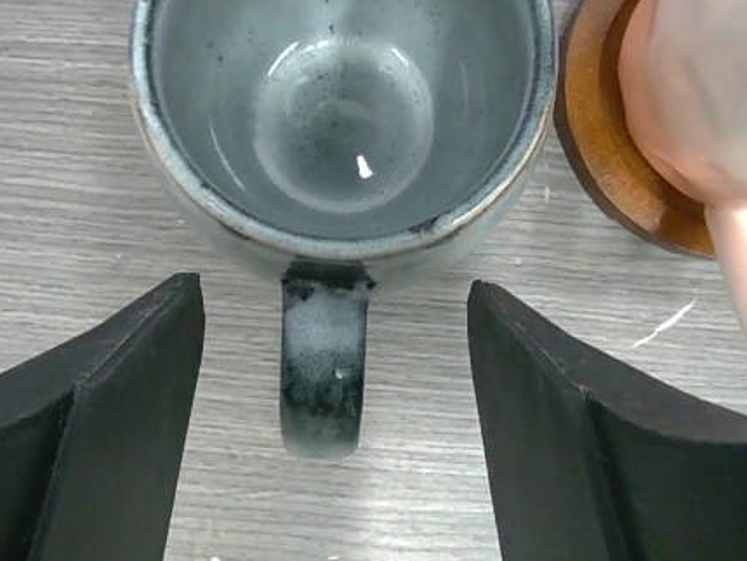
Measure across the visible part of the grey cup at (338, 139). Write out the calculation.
Actual size ≈ 7.8 cm
Edges: (183, 214), (553, 37)
Size in pixels = sqrt((553 - 183)^2 + (214 - 37)^2) = 410 px
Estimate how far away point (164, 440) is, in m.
0.119
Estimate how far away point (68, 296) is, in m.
0.215
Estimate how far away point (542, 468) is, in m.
0.095
